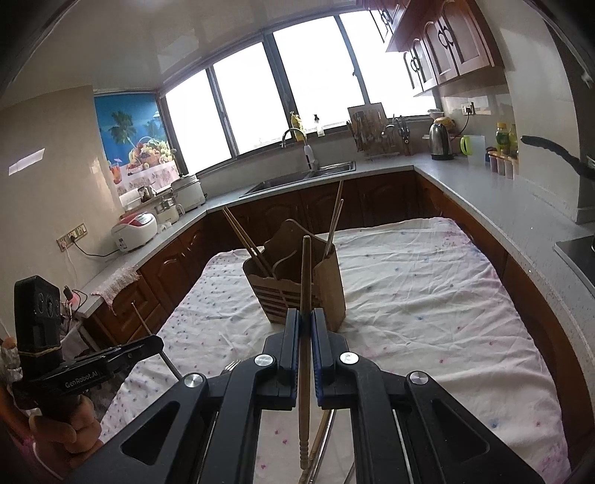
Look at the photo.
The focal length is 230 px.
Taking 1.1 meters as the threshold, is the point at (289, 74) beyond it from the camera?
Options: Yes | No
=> Yes
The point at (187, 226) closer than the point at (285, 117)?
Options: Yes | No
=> Yes
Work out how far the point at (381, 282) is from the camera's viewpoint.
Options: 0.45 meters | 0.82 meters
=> 0.45 meters
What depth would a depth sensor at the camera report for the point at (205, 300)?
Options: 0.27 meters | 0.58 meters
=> 0.58 meters
